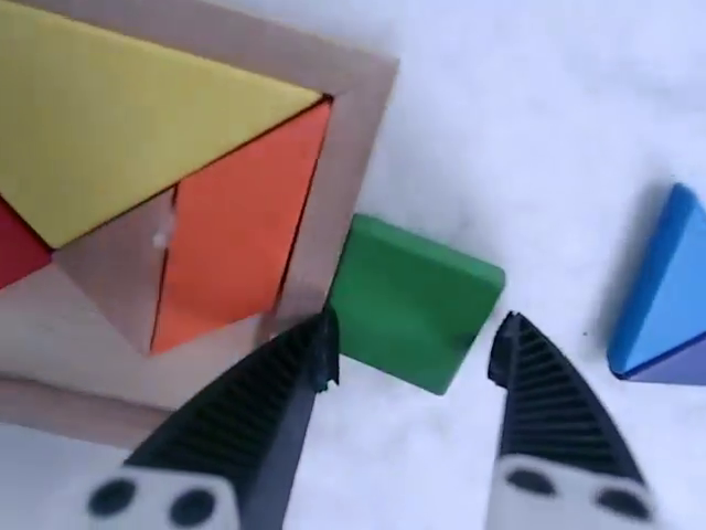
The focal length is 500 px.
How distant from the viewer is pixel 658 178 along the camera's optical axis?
114 millimetres

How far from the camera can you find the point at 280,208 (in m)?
0.115

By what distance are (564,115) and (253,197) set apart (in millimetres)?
71

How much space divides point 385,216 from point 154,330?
0.224 feet

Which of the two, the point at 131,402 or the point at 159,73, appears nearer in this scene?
the point at 159,73

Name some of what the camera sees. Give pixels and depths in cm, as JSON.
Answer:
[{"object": "green square", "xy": [415, 298], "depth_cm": 12.5}, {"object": "blue triangle", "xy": [662, 298], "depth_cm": 12.1}]

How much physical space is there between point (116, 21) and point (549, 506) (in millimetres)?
113

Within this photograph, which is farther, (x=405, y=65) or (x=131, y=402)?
(x=131, y=402)

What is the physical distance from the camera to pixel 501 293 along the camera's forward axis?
0.122 meters

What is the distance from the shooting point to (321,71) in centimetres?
10.1

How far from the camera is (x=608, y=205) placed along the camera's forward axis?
0.387 feet

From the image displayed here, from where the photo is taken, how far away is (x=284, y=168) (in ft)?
0.363

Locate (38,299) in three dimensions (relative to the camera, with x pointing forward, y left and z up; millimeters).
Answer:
(131, 80, -11)

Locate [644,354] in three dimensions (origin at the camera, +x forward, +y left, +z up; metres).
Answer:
(0.129, -0.076, -0.025)

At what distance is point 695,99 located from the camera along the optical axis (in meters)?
0.106

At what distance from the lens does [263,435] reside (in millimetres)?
89

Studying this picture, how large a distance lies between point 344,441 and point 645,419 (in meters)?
0.088
